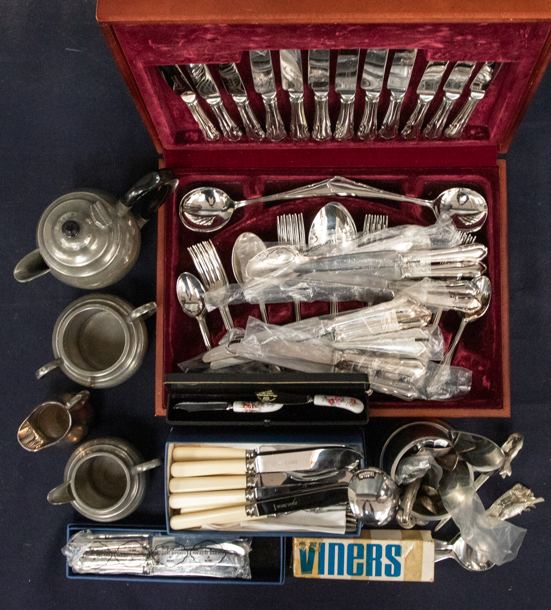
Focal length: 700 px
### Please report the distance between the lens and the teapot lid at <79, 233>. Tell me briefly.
Looks like 76.4 cm.

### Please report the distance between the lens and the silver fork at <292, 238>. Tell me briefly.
Looks like 87.3 cm.

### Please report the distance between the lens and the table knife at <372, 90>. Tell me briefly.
Looks like 80.0 cm.

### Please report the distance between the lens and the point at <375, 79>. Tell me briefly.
Looks like 78.8 cm.

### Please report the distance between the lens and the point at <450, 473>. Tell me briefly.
Looks like 82.4 cm.

